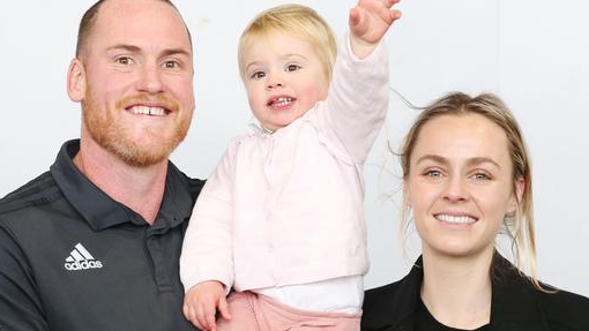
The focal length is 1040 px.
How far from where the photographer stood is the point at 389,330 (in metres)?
2.34

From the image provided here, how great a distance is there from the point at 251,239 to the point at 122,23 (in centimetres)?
62

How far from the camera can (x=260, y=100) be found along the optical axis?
2.56m

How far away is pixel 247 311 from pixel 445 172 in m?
0.56

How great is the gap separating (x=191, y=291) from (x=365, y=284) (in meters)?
1.64

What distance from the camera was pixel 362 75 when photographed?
7.18 ft

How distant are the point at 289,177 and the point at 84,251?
492 mm

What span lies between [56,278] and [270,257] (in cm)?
48

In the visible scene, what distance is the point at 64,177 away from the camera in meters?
2.46

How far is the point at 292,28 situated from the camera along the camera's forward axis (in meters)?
2.56

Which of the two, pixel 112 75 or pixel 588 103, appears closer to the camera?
pixel 112 75

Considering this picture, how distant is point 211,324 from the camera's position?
2337mm

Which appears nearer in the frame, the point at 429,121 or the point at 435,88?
the point at 429,121

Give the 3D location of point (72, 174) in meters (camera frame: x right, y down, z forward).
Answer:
(-0.53, 0.02, 2.46)

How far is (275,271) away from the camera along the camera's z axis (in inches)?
92.5

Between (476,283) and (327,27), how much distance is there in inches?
30.0

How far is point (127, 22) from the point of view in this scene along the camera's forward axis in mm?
2536

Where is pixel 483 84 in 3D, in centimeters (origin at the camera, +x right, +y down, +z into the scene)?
(72, -31, 396)

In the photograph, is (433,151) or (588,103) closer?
(433,151)

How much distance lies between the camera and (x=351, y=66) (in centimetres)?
218

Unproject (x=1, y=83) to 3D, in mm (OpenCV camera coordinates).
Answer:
(-1009, -283, 3591)
